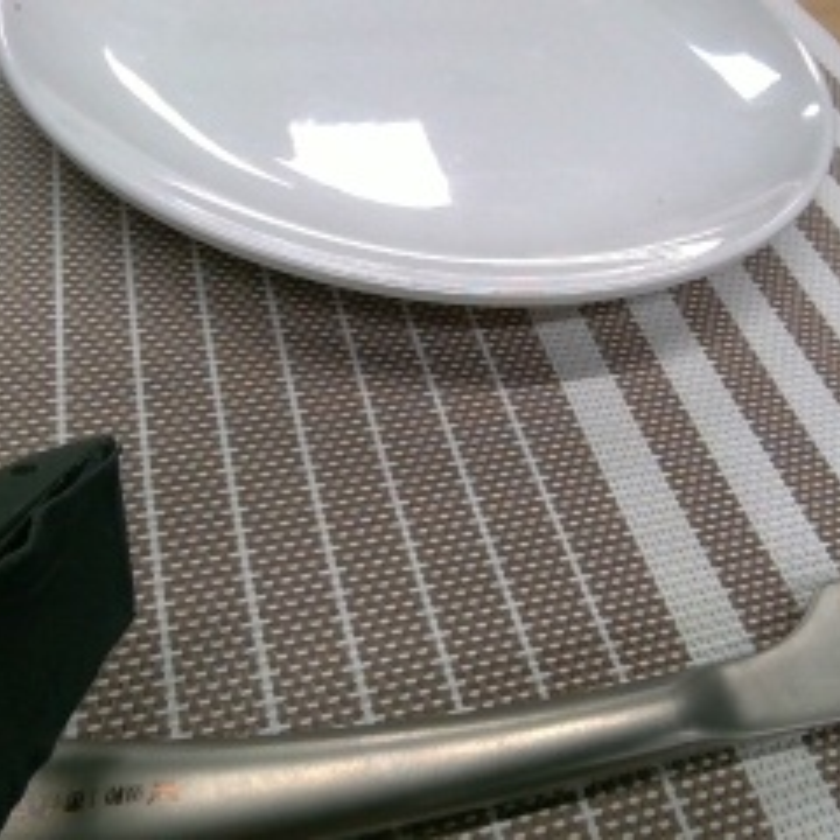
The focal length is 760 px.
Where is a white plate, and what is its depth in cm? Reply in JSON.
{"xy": [512, 152], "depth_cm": 18.4}
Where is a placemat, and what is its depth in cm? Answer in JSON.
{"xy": [481, 505], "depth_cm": 12.8}
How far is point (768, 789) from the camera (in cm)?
10.8
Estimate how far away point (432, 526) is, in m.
0.125
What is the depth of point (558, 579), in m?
0.122
